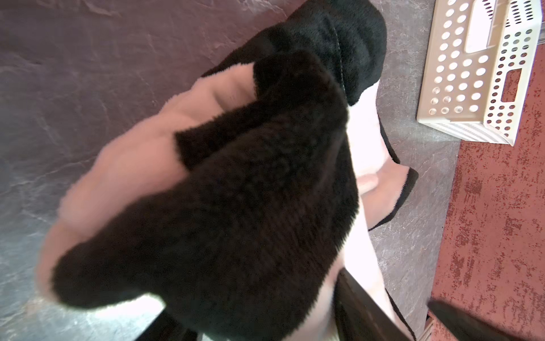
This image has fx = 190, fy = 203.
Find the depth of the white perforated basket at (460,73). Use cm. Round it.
27 cm
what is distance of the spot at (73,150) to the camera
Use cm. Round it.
10 cm
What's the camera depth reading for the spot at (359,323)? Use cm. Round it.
7 cm
